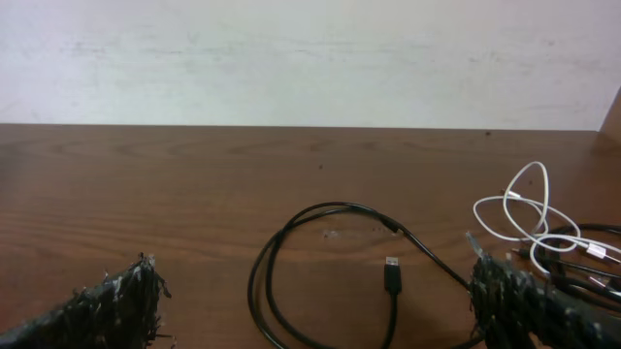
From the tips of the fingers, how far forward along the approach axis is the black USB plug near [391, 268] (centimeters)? I'd say 17.1 cm.
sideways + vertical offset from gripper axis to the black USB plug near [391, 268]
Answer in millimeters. It's 81 mm to the right and 142 mm down in the gripper's frame.
